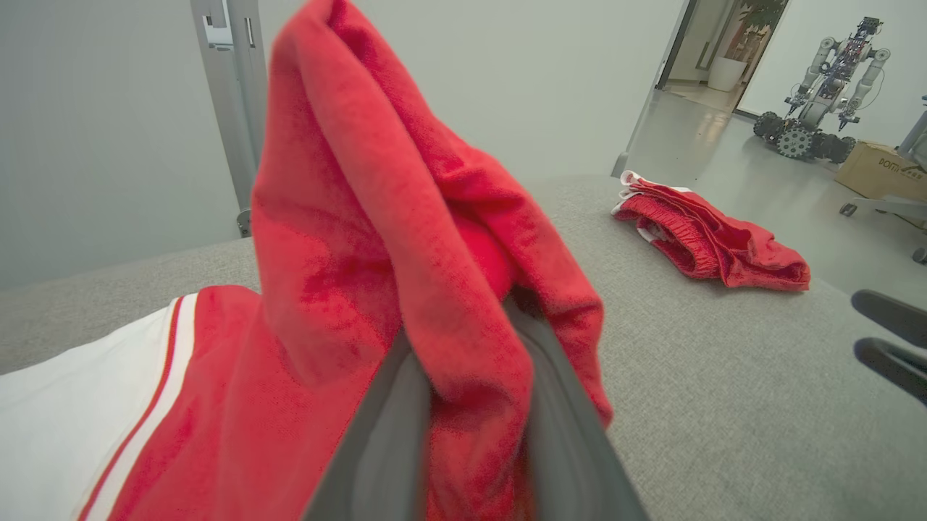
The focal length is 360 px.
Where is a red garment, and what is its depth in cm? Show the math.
Position in the image: (715, 247)
Edge pixels: (624, 199), (800, 290)
Size in the image = sqrt((800 - 624)**2 + (290 - 199)**2) = 198 px
Actual size ~ 18.7 cm
Depth = focal length * actual size / size in the image = 360 * 18.7 / 198 = 34.0 cm
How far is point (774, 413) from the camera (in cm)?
22.2
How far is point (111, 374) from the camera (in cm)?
17.6
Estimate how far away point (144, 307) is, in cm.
21.9
